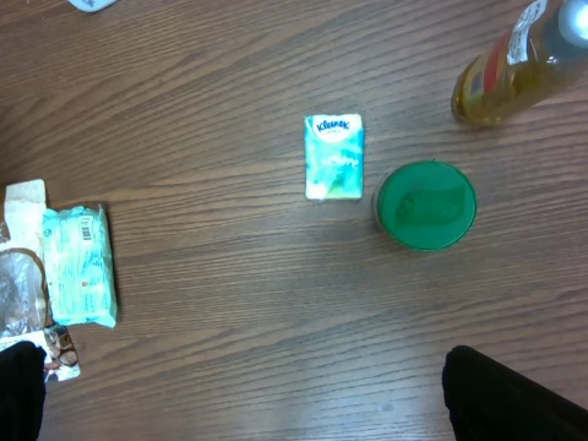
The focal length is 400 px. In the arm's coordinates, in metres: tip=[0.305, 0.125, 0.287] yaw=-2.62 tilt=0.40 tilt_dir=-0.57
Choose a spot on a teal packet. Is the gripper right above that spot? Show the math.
Teal packet: at (76, 239)
Where the gripper would land: (314, 234)
Offset right in the image ≈ -0.247 m
Offset up in the image ≈ -0.011 m
Image right, in the arm's axes = (cos(yaw), sin(yaw)) = (cos(-2.62), sin(-2.62)) = (-0.867, -0.498)
Image up, in the arm's axes = (-sin(yaw), cos(yaw)) = (0.498, -0.867)
Move = offset right × image right + offset up × image up = -0.247 × (-0.867, -0.498) + (-0.011) × (0.498, -0.867) = (0.209, 0.133) m
Goal = tip + move = (0.305, 0.125) + (0.209, 0.133) = (0.514, 0.258) m
Distance to move = √(0.209² + 0.133²) = 0.248 m
Lined up (within 0.02 m)? 0.248 ≥ 0.02, so no
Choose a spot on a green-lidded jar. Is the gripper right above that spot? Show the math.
Green-lidded jar: at (424, 200)
Where the gripper would land: (314, 234)
Offset right in the image ≈ 0.081 m
Offset up in the image ≈ 0.035 m
Image right, in the arm's axes = (cos(yaw), sin(yaw)) = (cos(-2.62), sin(-2.62)) = (-0.867, -0.498)
Image up, in the arm's axes = (-sin(yaw), cos(yaw)) = (0.498, -0.867)
Move = offset right × image right + offset up × image up = 0.081 × (-0.867, -0.498) + 0.035 × (0.498, -0.867) = (-0.053, -0.071) m
Goal = tip + move = (0.305, 0.125) + (-0.053, -0.071) = (0.252, 0.054) m
Distance to move = √((-0.053)² + (-0.071)²) = 0.089 m
Lined up (within 0.02 m)? 0.089 ≥ 0.02, so no
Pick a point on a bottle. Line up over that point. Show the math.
Bottle: at (542, 55)
Where the gripper would land: (314, 234)
Offset right in the image ≈ 0.128 m
Offset up in the image ≈ 0.116 m
Image right, in the arm's axes = (cos(yaw), sin(yaw)) = (cos(-2.62), sin(-2.62)) = (-0.867, -0.498)
Image up, in the arm's axes = (-sin(yaw), cos(yaw)) = (0.498, -0.867)
Move = offset right × image right + offset up × image up = 0.128 × (-0.867, -0.498) + 0.116 × (0.498, -0.867) = (-0.053, -0.164) m
Goal = tip + move = (0.305, 0.125) + (-0.053, -0.164) = (0.252, -0.039) m
Distance to move = √((-0.053)² + (-0.164)²) = 0.172 m
Lined up to begin with (within 0.02 m)? 0.172 ≥ 0.02, so no
